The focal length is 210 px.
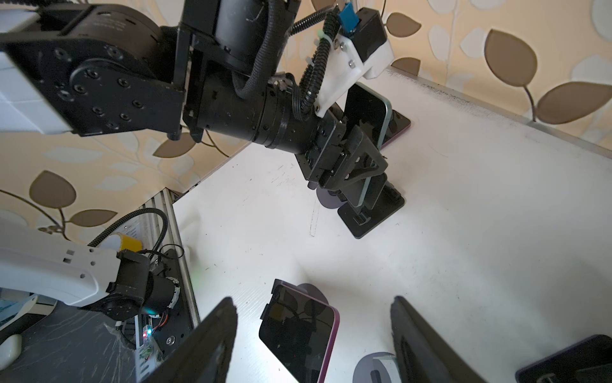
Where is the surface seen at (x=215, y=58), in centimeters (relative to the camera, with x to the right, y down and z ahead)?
(-6.7, -8.4, 15.2)

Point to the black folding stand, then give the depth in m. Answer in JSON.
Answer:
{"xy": [374, 215], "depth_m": 0.402}

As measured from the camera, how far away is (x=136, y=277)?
1.174 feet

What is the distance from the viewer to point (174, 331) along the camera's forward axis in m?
0.399

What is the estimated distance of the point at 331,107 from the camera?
8.69 inches

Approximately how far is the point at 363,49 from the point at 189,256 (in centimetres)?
51.5

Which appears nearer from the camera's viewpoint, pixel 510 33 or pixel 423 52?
pixel 510 33

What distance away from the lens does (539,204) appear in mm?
337

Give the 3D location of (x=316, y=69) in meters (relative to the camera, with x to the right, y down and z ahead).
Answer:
(0.005, -0.091, 0.178)

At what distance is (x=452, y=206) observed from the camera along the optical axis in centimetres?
37.4

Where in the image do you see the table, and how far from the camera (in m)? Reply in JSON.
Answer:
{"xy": [480, 249], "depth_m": 0.331}

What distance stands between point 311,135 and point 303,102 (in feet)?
0.122

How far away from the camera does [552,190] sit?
342 mm

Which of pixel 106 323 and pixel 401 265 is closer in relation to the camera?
pixel 401 265

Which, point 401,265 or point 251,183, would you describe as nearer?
point 401,265

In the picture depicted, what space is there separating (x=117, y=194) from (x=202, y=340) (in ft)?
2.318

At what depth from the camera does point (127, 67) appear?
0.135 metres

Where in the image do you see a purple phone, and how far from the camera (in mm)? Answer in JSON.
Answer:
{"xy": [298, 335], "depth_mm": 247}

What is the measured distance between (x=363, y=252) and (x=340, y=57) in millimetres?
292

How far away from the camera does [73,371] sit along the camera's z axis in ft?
1.400
